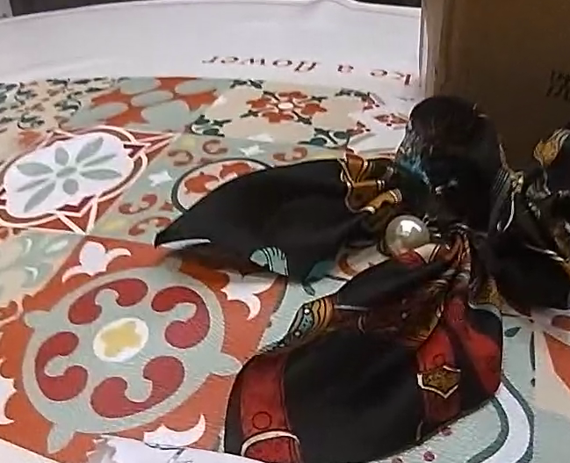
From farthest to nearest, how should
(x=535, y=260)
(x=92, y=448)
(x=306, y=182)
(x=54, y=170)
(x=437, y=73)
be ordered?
1. (x=54, y=170)
2. (x=437, y=73)
3. (x=306, y=182)
4. (x=535, y=260)
5. (x=92, y=448)

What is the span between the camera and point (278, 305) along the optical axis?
0.609 ft

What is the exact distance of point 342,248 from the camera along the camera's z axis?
0.206 m

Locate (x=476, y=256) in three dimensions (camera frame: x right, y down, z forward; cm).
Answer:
(6.7, 0.6, 18.3)

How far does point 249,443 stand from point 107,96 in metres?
0.294

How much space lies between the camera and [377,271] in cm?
17.0

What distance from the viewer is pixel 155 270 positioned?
7.99 inches

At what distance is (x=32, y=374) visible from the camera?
0.530 feet

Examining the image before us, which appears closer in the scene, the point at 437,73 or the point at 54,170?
the point at 437,73

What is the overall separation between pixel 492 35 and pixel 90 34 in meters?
0.442

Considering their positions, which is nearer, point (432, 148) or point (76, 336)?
point (76, 336)

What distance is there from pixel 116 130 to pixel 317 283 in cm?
17.8

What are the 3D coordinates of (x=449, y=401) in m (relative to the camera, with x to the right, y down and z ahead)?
(0.048, 0.046, 0.143)

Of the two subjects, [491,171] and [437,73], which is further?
[437,73]

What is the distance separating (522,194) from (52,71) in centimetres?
39.7

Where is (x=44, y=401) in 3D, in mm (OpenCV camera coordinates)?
(-76, 52, 152)

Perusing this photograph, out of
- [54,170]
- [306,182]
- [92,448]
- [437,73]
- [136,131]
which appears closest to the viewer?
[92,448]

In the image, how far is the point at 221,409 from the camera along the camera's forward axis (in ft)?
0.495

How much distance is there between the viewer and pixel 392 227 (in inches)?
7.97

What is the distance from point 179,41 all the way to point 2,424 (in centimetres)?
39.5

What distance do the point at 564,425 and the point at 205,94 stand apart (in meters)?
0.287

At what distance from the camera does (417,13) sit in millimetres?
562

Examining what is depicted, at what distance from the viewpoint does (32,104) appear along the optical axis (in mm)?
368
